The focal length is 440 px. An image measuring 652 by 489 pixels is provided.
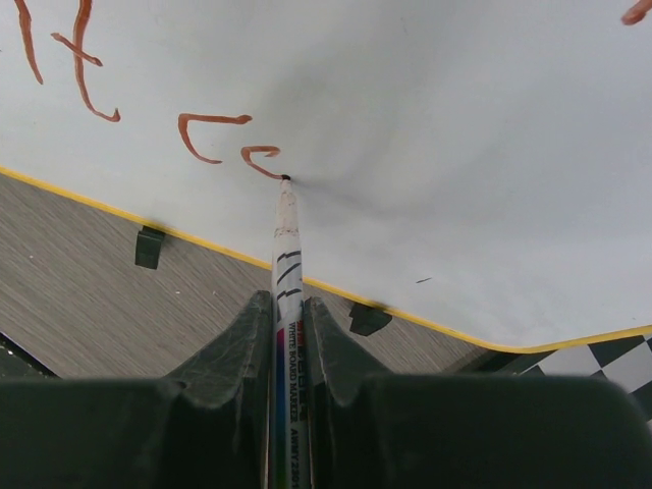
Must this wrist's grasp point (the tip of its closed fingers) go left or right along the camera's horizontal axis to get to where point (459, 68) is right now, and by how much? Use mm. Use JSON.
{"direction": "right", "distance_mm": 47}

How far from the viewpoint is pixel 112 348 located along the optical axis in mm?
291

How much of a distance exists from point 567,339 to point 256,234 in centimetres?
18.4

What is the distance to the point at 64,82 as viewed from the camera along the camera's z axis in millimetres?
150

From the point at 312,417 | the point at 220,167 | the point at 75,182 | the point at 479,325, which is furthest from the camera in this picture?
the point at 479,325

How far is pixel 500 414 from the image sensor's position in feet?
0.107

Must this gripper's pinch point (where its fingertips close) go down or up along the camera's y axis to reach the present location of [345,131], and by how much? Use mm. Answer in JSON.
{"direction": "up", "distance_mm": 57}

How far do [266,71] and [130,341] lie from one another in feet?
0.759

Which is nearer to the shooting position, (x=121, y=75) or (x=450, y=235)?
(x=121, y=75)

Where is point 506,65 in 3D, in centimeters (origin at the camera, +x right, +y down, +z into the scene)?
(4.4, -4.4, 11.1)

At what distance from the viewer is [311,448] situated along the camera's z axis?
0.096 meters

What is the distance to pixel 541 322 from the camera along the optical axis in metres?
0.244

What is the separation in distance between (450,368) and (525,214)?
0.200m

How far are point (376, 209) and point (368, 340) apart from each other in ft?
0.517

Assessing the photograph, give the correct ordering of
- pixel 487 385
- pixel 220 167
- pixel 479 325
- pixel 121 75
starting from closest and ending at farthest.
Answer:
pixel 487 385, pixel 121 75, pixel 220 167, pixel 479 325

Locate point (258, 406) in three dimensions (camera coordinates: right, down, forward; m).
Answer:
(-0.014, 0.032, 0.086)

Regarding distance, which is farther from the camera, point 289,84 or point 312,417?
point 289,84

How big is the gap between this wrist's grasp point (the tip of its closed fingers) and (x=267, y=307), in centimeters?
2.0

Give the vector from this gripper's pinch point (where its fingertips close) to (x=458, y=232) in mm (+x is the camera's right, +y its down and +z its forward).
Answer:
(67, -25, 35)

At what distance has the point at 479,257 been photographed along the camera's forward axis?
0.650 ft

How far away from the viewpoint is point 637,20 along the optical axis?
96 millimetres

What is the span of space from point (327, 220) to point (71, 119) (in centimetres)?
11.4

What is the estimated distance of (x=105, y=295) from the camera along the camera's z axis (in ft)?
0.914

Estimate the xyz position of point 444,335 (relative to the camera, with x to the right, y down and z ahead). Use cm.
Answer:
(8.5, 6.6, 32.3)

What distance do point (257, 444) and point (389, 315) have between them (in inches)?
7.69

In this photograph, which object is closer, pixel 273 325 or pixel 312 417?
pixel 312 417

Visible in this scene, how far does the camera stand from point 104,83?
5.78 inches
